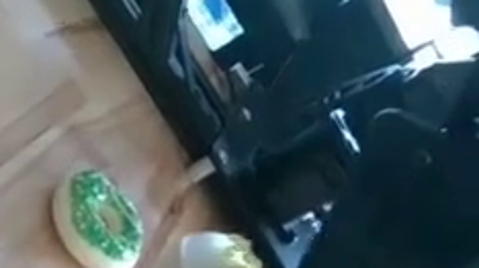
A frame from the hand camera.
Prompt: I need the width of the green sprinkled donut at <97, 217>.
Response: Around 4.9 cm across.

